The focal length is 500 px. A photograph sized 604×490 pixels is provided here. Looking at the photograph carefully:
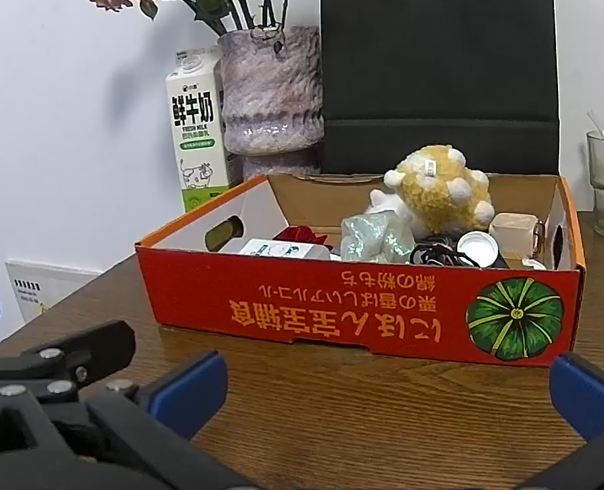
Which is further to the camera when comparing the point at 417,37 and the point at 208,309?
the point at 417,37

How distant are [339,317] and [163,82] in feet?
1.933

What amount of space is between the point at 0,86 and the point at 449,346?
1.126 m

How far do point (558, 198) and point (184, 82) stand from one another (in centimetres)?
47.3

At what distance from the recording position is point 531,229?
419mm

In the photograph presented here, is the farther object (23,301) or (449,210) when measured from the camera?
(23,301)

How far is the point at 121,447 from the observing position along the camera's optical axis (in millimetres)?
74

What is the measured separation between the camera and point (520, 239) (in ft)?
1.395

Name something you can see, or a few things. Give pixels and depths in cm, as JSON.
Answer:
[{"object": "bottle cap", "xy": [480, 249], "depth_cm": 34.5}]

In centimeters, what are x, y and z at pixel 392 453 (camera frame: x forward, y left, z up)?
(24.3, -4.4, -11.0)

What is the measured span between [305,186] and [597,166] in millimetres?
321

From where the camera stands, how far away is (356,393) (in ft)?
0.973

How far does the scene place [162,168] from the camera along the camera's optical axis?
0.818 m

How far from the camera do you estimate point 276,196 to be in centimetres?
58.1

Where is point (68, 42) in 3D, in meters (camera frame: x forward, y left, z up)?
(0.825, 0.466, 0.378)

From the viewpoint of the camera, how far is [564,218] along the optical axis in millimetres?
355

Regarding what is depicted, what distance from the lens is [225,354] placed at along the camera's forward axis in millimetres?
357
